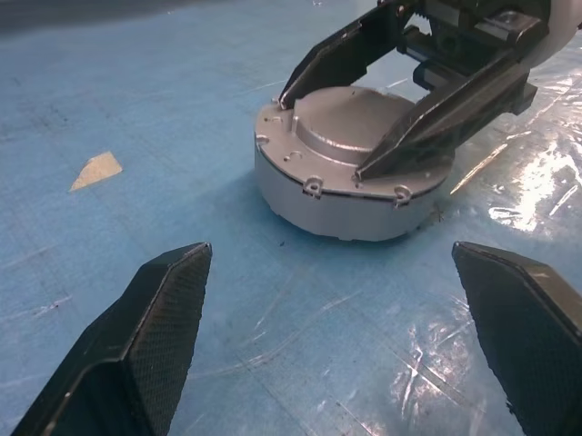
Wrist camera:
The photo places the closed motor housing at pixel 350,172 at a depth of 5.7 in.
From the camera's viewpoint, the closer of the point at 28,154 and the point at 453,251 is the point at 453,251.
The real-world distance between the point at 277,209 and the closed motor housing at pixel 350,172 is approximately 1.4 in.
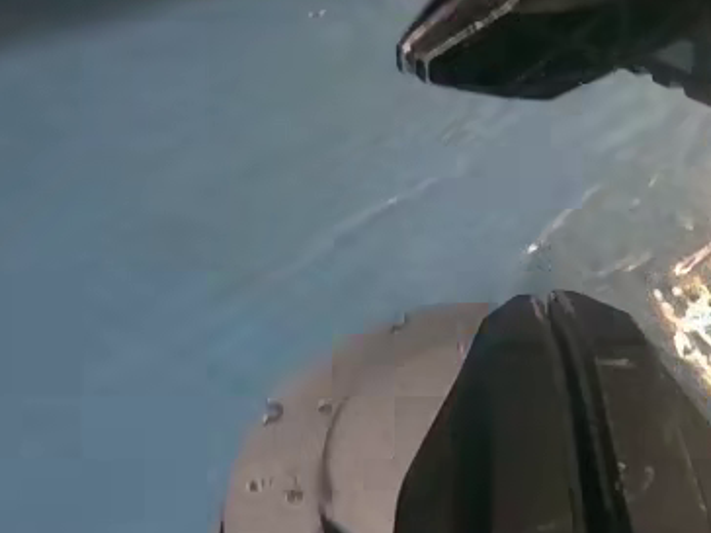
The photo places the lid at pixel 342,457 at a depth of 5.7 in.
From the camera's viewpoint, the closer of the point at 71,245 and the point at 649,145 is the point at 71,245.
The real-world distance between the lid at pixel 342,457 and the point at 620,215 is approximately 8.1 in.
